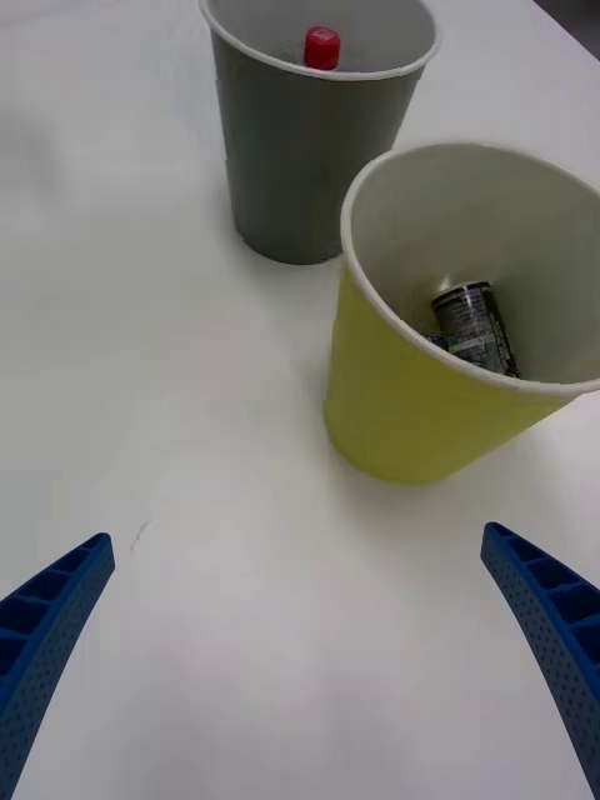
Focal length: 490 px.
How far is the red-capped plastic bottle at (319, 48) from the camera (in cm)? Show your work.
True size ≈ 3.0 cm
Edges: (305, 47), (339, 50)
Size in pixels = √((339 − 305)² + (50 − 47)²) = 34 px
Depth = focal length × true size / size in pixels = 490 × 3.0 / 34 = 43.2 cm
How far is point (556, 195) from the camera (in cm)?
35.6
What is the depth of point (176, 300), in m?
0.521
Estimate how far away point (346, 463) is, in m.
0.459
